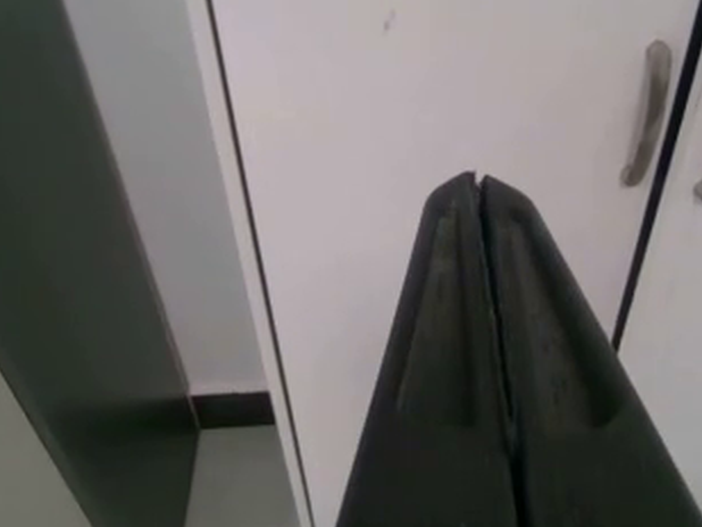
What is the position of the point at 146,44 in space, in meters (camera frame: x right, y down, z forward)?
(-0.176, -0.190, 0.657)

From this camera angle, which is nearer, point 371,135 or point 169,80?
point 371,135

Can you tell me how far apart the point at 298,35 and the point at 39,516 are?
51.4 cm

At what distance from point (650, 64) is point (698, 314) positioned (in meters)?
0.22

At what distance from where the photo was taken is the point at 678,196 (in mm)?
439

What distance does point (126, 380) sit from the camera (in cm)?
76.5

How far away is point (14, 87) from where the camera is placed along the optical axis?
21.81 inches

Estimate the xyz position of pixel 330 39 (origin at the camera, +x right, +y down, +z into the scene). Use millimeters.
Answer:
(-10, -110, 367)

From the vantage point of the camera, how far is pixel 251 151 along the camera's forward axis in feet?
1.35

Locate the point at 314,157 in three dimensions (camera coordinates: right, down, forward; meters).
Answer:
(-0.020, -0.058, 0.415)

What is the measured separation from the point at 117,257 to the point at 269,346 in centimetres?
29.1

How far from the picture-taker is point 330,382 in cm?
55.8

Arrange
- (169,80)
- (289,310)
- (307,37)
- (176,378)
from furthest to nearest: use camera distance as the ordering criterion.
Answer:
(176,378) → (169,80) → (289,310) → (307,37)

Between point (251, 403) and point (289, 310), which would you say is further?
point (251, 403)

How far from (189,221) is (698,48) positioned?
545mm

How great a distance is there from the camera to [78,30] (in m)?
0.65

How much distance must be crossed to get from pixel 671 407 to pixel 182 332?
22.07 inches

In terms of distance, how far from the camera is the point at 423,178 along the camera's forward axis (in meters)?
0.43

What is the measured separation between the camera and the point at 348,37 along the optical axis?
36.6cm

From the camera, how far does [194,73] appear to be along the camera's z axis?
677 mm

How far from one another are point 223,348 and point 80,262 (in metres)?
0.30

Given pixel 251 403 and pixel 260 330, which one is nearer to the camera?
pixel 260 330

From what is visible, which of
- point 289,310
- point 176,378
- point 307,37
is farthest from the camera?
point 176,378
